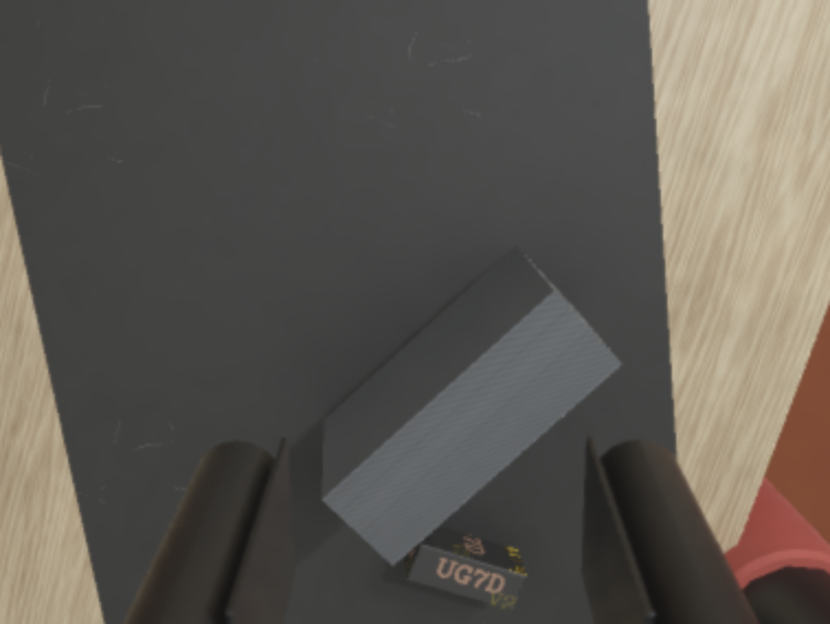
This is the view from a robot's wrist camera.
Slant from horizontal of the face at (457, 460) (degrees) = 0
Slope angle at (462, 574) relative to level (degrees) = 0
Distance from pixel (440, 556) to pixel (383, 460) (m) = 0.102
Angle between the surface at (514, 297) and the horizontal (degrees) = 90
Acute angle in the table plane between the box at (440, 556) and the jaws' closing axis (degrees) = 21
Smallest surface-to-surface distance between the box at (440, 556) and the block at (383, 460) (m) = 0.029
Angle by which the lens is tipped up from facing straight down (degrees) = 17
